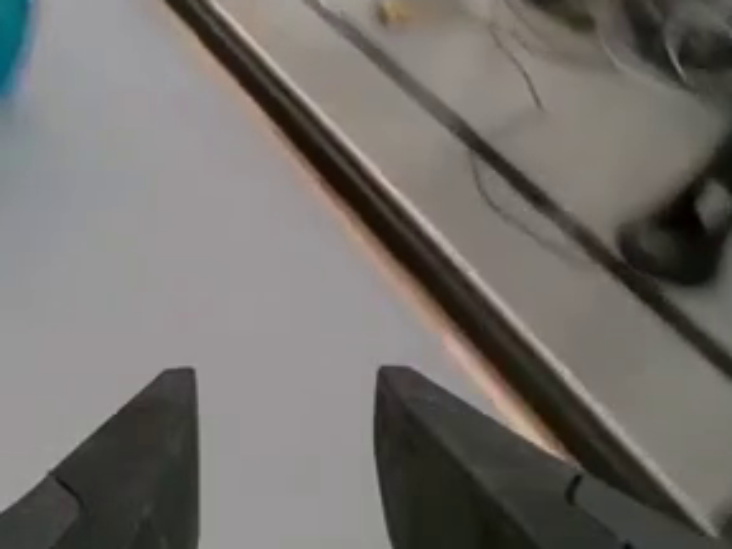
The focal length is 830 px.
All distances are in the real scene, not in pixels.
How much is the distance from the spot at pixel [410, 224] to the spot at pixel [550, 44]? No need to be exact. Approximately 9 ft.
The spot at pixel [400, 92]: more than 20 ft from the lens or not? No.
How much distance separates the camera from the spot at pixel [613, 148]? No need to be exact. Approximately 9 ft.
